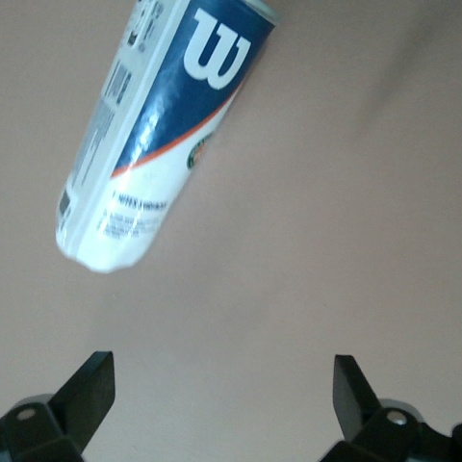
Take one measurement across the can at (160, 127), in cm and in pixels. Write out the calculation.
Real size ≈ 6.6 cm
Edge pixels: (101, 93), (199, 149)
Size in the image = sqrt((199 - 101)^2 + (149 - 93)^2) = 113 px
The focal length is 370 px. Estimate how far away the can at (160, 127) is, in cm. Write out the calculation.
Depth = focal length * real size / size in the image = 370 * 6.6 / 113 = 21.6 cm
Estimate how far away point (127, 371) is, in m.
0.44
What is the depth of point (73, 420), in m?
0.12
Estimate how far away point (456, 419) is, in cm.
47.4
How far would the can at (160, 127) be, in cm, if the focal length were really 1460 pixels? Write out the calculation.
Depth = focal length * real size / size in the image = 1460 * 6.6 / 113 = 85.3 cm
